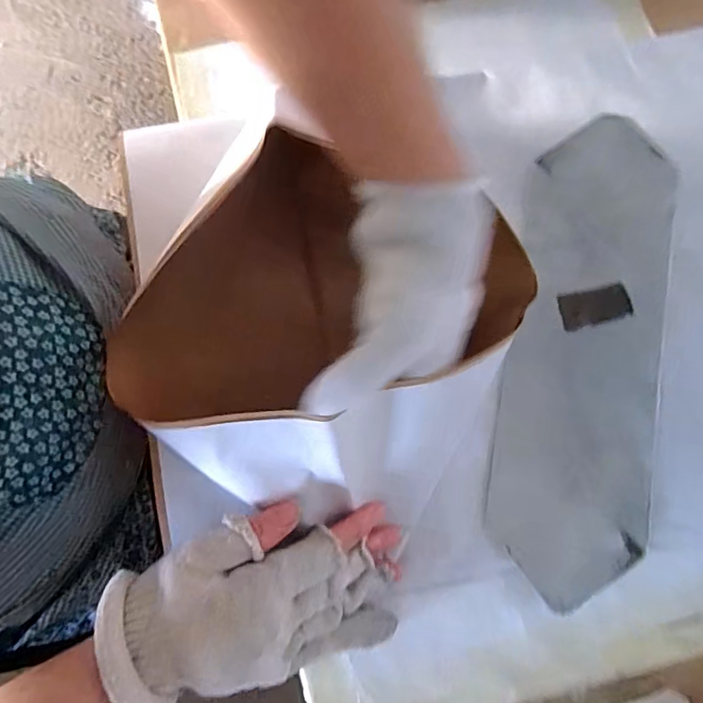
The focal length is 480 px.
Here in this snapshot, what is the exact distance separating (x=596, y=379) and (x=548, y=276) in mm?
77

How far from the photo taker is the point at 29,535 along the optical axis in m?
0.299

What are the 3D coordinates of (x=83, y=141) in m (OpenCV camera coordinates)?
(-0.620, -0.487, 1.116)

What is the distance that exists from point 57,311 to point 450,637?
31.3cm

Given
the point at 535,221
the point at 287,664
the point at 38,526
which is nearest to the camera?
the point at 287,664

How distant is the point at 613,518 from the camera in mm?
298

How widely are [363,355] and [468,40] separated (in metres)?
0.311

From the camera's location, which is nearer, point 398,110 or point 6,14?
point 398,110

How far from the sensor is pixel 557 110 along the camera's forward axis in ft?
1.190

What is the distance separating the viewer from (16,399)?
0.870 ft

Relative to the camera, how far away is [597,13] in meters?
0.389

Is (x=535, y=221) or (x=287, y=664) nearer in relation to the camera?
(x=287, y=664)

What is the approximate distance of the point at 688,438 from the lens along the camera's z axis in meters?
0.305

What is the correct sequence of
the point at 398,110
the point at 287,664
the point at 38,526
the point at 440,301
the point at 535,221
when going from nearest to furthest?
the point at 398,110 → the point at 440,301 → the point at 287,664 → the point at 38,526 → the point at 535,221

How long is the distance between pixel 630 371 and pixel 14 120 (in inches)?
55.81

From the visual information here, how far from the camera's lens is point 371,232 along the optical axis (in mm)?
229

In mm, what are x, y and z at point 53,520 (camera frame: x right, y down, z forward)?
(-189, 107, 305)

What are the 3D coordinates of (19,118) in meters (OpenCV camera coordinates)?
(-0.792, -0.556, 1.151)

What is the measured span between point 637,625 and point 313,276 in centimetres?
30.7

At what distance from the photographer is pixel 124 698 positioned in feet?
0.783

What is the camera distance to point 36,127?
1.127 meters

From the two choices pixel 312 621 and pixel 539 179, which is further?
pixel 539 179

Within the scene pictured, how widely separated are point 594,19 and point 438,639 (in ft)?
1.552
